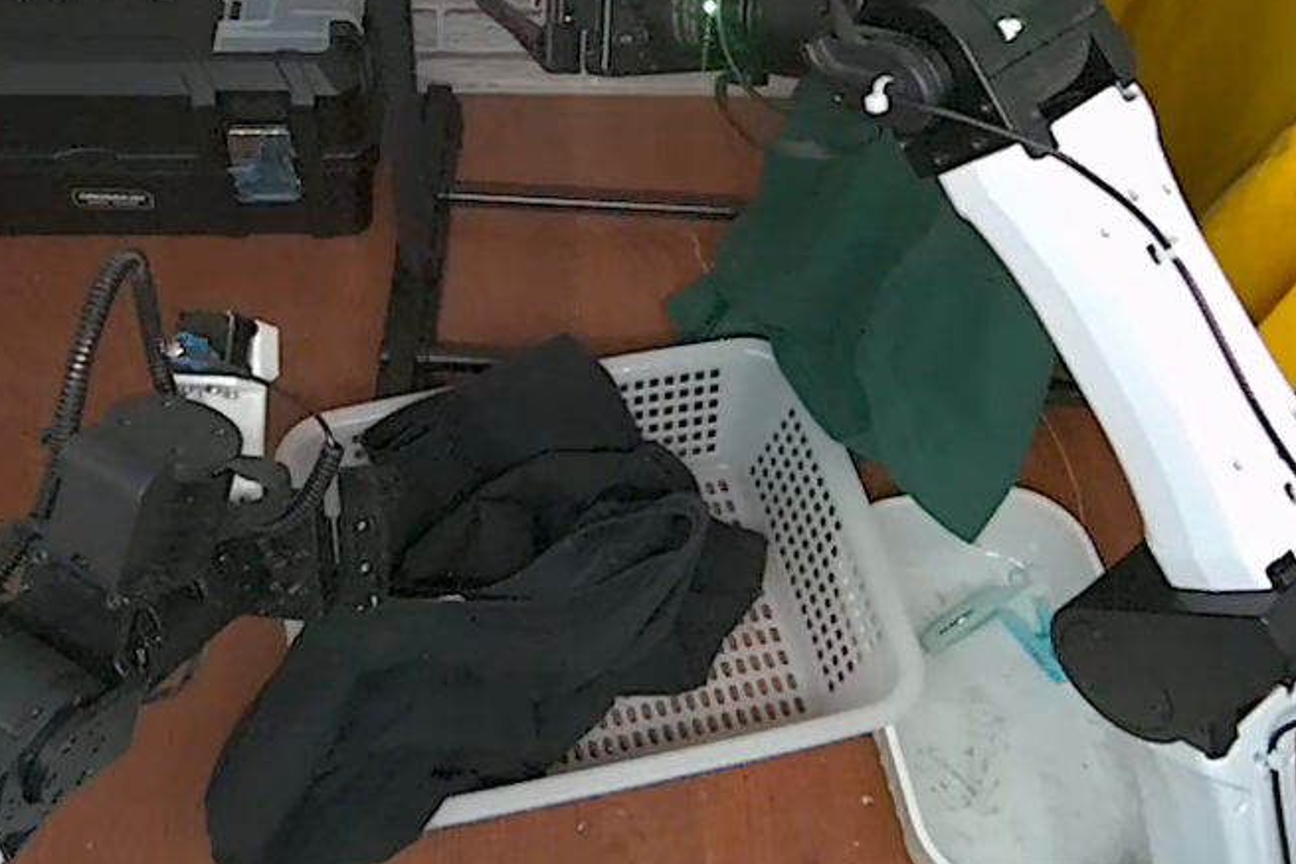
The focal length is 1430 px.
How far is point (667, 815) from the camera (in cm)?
85.9
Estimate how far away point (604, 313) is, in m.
1.095
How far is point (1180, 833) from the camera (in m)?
0.609
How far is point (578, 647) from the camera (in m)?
0.782
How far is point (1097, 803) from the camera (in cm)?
86.2
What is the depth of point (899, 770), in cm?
81.3
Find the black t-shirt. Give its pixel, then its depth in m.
(543, 564), 0.777 m
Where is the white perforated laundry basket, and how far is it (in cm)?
(816, 641), 90.3 cm
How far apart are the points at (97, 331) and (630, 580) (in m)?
0.349
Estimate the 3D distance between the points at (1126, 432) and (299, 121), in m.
0.640
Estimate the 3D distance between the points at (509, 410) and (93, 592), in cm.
40.2
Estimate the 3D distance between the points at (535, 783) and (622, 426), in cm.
25.2
